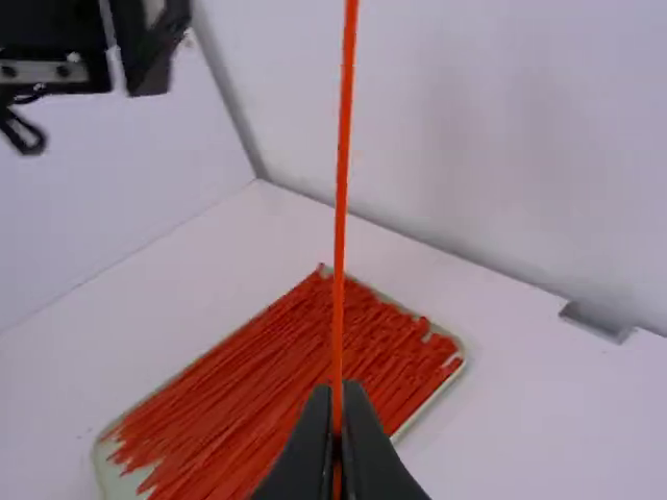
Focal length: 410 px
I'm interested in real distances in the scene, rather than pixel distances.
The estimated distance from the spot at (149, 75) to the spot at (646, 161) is 382 mm.
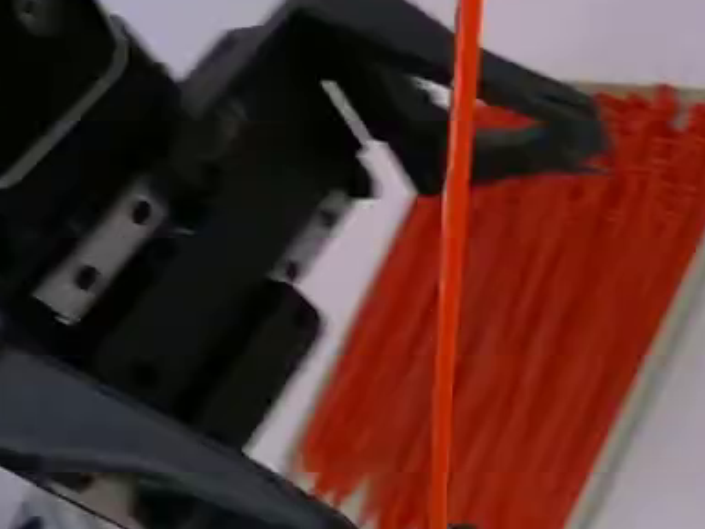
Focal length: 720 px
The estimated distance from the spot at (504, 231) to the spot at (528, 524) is 195 mm.
